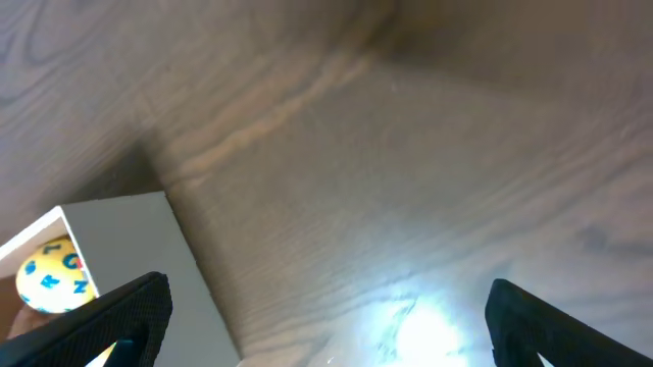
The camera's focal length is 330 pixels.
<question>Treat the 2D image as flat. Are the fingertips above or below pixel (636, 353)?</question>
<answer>above</answer>
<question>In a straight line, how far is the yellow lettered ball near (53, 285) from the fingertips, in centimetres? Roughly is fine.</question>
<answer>~30 cm</answer>
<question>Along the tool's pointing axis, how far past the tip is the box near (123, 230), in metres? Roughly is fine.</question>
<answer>~0.16 m</answer>
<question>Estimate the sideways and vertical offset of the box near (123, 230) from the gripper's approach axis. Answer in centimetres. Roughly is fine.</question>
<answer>left: 17 cm, then down: 8 cm</answer>
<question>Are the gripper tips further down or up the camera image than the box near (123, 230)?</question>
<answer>down</answer>
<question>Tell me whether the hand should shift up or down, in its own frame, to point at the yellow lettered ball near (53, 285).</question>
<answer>down</answer>
